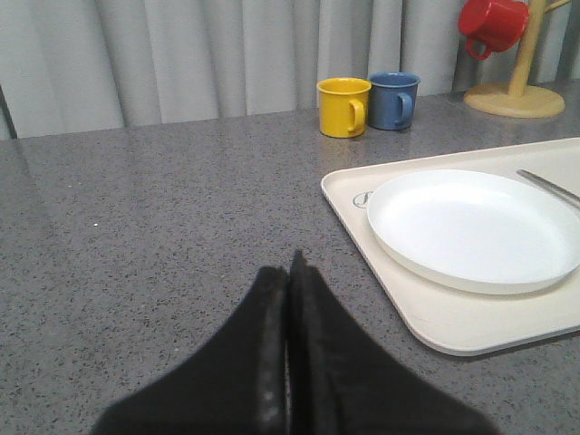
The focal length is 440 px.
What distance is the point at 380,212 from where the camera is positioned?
17.45 inches

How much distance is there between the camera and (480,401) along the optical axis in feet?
0.885

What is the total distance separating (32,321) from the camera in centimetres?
33.9

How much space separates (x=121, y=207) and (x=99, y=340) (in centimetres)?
19.0

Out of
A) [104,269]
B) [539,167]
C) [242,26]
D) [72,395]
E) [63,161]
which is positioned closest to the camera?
[72,395]

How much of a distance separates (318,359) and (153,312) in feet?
0.972

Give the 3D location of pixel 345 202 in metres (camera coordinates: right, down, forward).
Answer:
(0.059, 0.006, 0.475)

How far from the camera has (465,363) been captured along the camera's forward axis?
29.4cm

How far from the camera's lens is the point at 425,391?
64 mm

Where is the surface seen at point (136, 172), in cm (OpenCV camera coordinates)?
(-19.3, -3.1, 55.9)

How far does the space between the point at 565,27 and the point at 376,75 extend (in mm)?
396

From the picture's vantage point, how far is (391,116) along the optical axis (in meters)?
0.645

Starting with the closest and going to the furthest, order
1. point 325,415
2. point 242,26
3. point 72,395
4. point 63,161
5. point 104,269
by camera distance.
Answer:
point 325,415, point 72,395, point 104,269, point 63,161, point 242,26

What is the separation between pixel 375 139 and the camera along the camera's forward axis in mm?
633

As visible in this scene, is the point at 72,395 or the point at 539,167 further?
the point at 539,167

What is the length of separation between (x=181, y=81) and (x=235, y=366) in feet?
2.193

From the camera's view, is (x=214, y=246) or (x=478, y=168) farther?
(x=478, y=168)

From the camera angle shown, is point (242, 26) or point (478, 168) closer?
point (478, 168)

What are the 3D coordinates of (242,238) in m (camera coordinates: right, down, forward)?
(-0.046, 0.039, 0.423)

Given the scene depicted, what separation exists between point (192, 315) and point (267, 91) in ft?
1.546

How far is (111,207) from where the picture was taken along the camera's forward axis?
482 millimetres

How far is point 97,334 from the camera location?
32.5cm

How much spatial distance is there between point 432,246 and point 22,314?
343 mm
